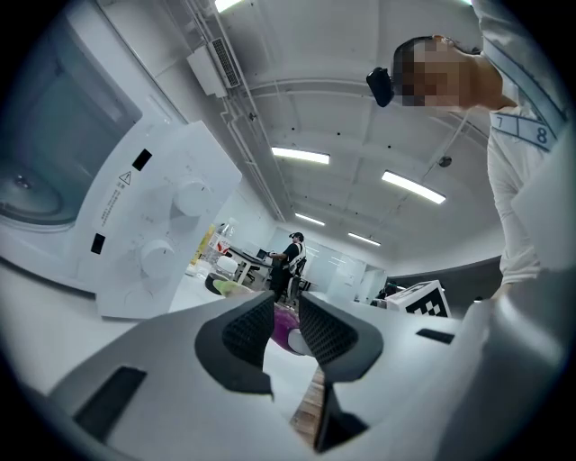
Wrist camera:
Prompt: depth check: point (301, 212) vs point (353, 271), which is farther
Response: point (301, 212)

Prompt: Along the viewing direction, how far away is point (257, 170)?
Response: 3.29 m

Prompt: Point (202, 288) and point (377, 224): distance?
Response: 5.47 m

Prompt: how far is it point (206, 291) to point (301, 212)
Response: 5.68 m

